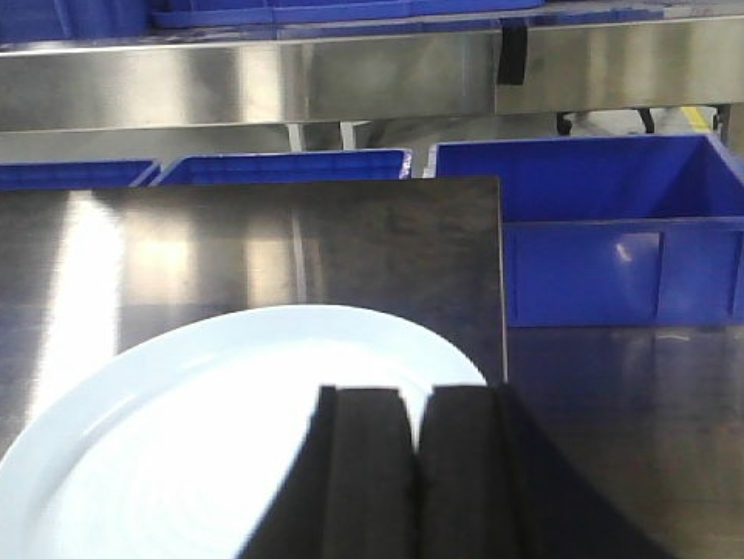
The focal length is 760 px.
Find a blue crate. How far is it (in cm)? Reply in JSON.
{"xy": [633, 229], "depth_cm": 101.3}
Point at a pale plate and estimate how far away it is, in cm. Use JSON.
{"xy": [127, 496], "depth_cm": 29.5}
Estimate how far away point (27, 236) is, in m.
0.528
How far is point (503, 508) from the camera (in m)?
0.087
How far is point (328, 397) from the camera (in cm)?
10.8
